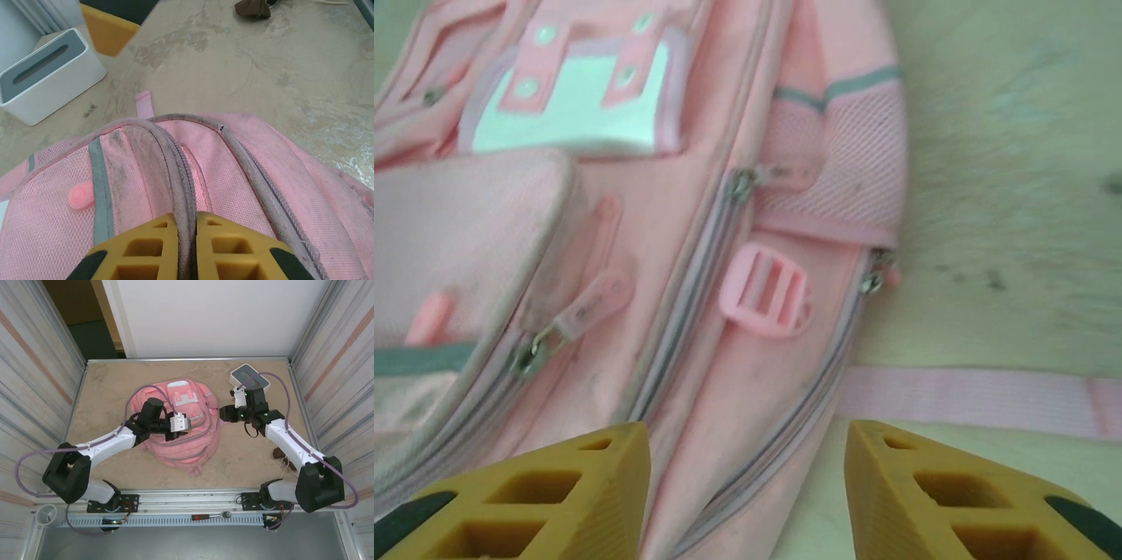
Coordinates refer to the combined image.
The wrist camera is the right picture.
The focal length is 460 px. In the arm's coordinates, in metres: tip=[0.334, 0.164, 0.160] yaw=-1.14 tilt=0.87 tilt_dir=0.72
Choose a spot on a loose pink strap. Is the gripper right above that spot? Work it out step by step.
Loose pink strap: at (970, 397)
Going straight down, the gripper lands at: (847, 446)
Offset right in the picture ≈ 0.058 m
Offset up in the picture ≈ 0.022 m
Picture right, in the arm's axes = (cos(yaw), sin(yaw)) = (cos(-1.14), sin(-1.14)) = (0.418, -0.909)
Picture up, in the arm's axes = (-sin(yaw), cos(yaw)) = (0.909, 0.418)
Move = offset right × picture right + offset up × picture up = 0.058 × (0.418, -0.909) + 0.022 × (0.909, 0.418) = (0.044, -0.044) m
Target = tip + move = (0.334, 0.164) + (0.044, -0.044) = (0.378, 0.120) m
Length of the move = √(0.044² + (-0.044)²) = 0.062 m
Lined up (within 0.02 m)? 0.062 ≥ 0.02, so no
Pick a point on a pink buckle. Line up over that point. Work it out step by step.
Pink buckle: at (769, 291)
Going straight down, the gripper lands at: (847, 446)
Offset right in the picture ≈ -0.016 m
Offset up in the picture ≈ 0.057 m
Picture right, in the arm's axes = (cos(yaw), sin(yaw)) = (cos(-1.14), sin(-1.14)) = (0.418, -0.909)
Picture up, in the arm's axes = (-sin(yaw), cos(yaw)) = (0.909, 0.418)
Move = offset right × picture right + offset up × picture up = -0.016 × (0.418, -0.909) + 0.057 × (0.909, 0.418) = (0.045, 0.038) m
Target = tip + move = (0.334, 0.164) + (0.045, 0.038) = (0.379, 0.202) m
Length of the move = √(0.045² + 0.038²) = 0.059 m
Lined up already (within 0.02 m)? 0.059 ≥ 0.02, so no
